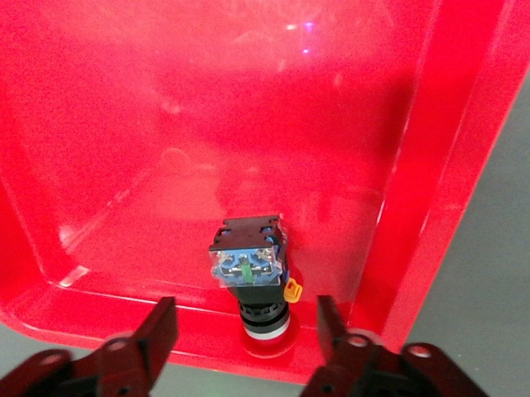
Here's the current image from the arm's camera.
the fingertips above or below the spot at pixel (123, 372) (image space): Above.
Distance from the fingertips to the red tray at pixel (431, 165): 4 in.
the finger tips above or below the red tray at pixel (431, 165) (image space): Below.
